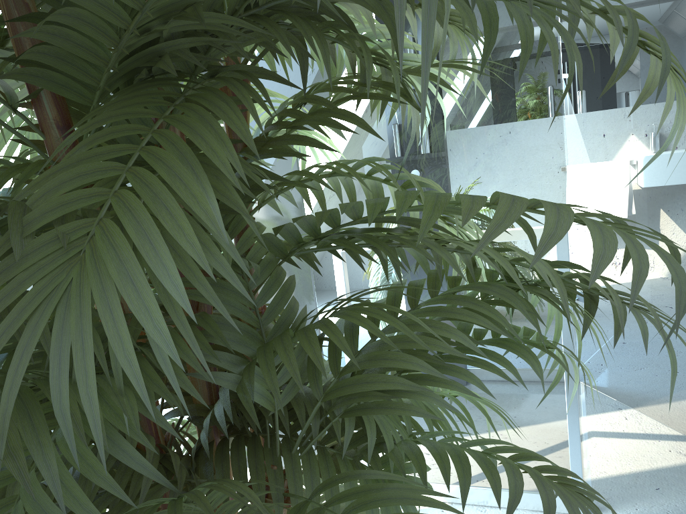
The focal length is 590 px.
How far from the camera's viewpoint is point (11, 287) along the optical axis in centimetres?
30

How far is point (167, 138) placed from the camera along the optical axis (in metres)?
0.40

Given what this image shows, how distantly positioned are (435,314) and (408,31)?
127cm

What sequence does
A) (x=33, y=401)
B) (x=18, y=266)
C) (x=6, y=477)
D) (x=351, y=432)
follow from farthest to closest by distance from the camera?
(x=351, y=432) → (x=6, y=477) → (x=33, y=401) → (x=18, y=266)

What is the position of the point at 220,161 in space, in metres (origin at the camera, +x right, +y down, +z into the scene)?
(-0.08, -0.06, 0.39)

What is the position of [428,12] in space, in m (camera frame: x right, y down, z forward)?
(0.03, -0.08, 0.20)

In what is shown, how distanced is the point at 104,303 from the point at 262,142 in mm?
338

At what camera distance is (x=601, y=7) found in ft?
1.79

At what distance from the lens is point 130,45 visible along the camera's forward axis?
0.44 metres

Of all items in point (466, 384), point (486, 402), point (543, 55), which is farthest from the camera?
point (466, 384)

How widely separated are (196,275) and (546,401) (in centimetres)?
152

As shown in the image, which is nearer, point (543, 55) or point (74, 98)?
point (74, 98)

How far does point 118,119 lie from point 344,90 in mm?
256

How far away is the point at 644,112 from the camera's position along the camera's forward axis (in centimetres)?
203

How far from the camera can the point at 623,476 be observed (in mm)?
1877

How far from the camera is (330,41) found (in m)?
0.58

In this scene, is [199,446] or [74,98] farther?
[199,446]

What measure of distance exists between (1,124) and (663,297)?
2140 millimetres

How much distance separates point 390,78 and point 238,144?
0.56 ft

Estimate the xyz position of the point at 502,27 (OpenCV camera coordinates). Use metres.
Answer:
(0.42, -0.60, 1.54)

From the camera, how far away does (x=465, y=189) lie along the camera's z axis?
1.65 metres

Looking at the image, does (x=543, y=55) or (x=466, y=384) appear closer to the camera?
(x=543, y=55)

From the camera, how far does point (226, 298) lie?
54cm
